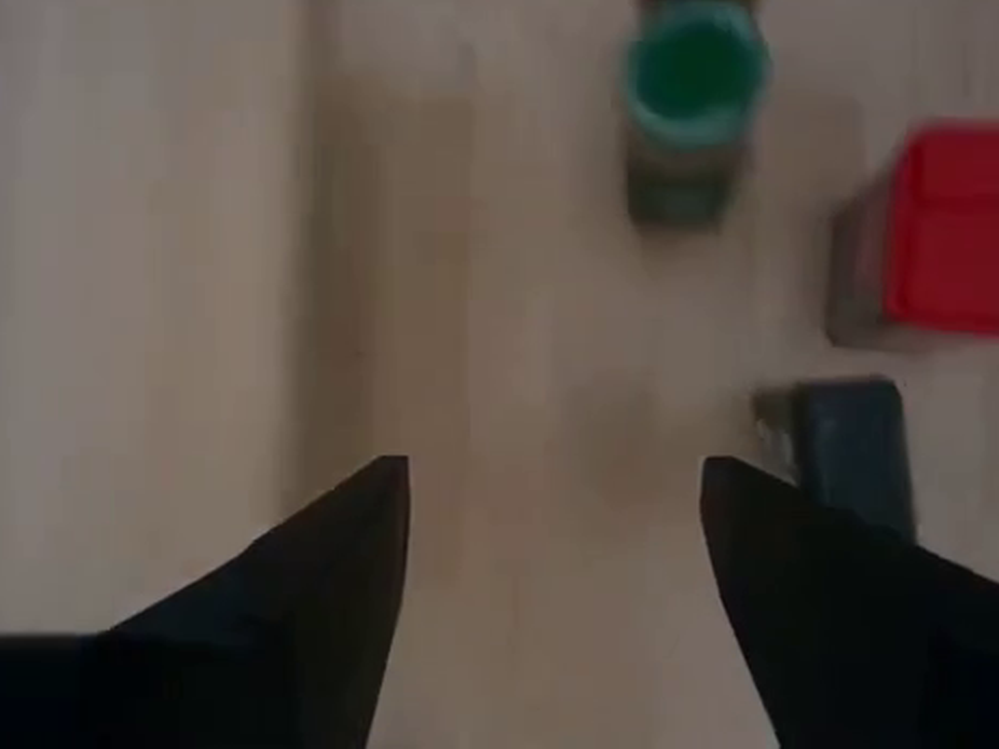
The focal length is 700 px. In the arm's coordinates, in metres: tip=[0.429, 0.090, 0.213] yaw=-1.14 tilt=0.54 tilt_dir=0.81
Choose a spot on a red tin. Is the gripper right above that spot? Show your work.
Red tin: at (976, 232)
Spot straight below the gripper: (622, 480)
Error right in the picture ≈ 0.113 m
Error up in the picture ≈ 0.075 m
Picture right, in the arm's axes = (cos(yaw), sin(yaw)) = (cos(-1.14), sin(-1.14)) = (0.418, -0.909)
Picture up, in the arm's axes = (-sin(yaw), cos(yaw)) = (0.909, 0.418)
Move = error right × picture right + error up × picture up = 0.113 × (0.418, -0.909) + 0.075 × (0.909, 0.418) = (0.115, -0.071) m
New position = tip + move = (0.429, 0.090) + (0.115, -0.071) = (0.544, 0.019) m
Length of the move = √(0.115² + (-0.071)²) = 0.135 m
Lined up (within 0.02 m)? 0.135 ≥ 0.02, so no
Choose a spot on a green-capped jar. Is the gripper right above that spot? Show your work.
Green-capped jar: at (695, 80)
Spot straight below the gripper: (622, 480)
Error right in the picture ≈ 0.030 m
Error up in the picture ≈ 0.116 m
Picture right, in the arm's axes = (cos(yaw), sin(yaw)) = (cos(-1.14), sin(-1.14)) = (0.418, -0.909)
Picture up, in the arm's axes = (-sin(yaw), cos(yaw)) = (0.909, 0.418)
Move = error right × picture right + error up × picture up = 0.030 × (0.418, -0.909) + 0.116 × (0.909, 0.418) = (0.118, 0.021) m
New position = tip + move = (0.429, 0.090) + (0.118, 0.021) = (0.547, 0.111) m
Length of the move = √(0.118² + 0.021²) = 0.120 m
Lined up (within 0.02 m)? 0.120 ≥ 0.02, so no
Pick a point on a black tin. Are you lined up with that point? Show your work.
Black tin: at (855, 452)
Spot straight below the gripper: (622, 480)
Error right in the picture ≈ 0.074 m
Error up in the picture ≈ 0.009 m
Picture right, in the arm's axes = (cos(yaw), sin(yaw)) = (cos(-1.14), sin(-1.14)) = (0.418, -0.909)
Picture up, in the arm's axes = (-sin(yaw), cos(yaw)) = (0.909, 0.418)
Move = error right × picture right + error up × picture up = 0.074 × (0.418, -0.909) + 0.009 × (0.909, 0.418) = (0.039, -0.064) m
New position = tip + move = (0.429, 0.090) + (0.039, -0.064) = (0.468, 0.026) m
Length of the move = √(0.039² + (-0.064)²) = 0.075 m
Lined up (within 0.02 m)? 0.075 ≥ 0.02, so no
